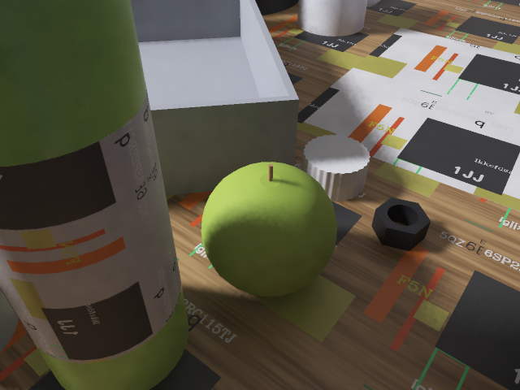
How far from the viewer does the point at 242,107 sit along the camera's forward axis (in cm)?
30.3

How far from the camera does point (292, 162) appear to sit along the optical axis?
13.43 inches

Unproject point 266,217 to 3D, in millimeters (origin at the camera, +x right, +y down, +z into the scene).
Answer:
(3, 11, 228)

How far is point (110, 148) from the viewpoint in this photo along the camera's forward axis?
0.460 feet

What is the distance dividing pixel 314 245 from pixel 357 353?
0.219 ft

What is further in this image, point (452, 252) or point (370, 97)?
point (370, 97)

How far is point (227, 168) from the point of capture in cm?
33.5

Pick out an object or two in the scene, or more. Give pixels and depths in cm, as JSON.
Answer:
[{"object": "cap", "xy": [337, 165], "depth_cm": 32.9}]

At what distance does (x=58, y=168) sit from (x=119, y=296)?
0.219ft

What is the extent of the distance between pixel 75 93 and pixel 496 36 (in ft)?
2.016

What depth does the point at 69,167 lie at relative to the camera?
13.3 cm

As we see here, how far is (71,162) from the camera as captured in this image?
13.2 cm

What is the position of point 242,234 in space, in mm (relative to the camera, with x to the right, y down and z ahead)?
(-9, 20, 229)

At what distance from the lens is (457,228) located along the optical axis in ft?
1.043

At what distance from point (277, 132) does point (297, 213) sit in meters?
0.106

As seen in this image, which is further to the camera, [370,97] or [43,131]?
[370,97]

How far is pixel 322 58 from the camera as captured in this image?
53.1cm

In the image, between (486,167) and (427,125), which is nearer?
(486,167)
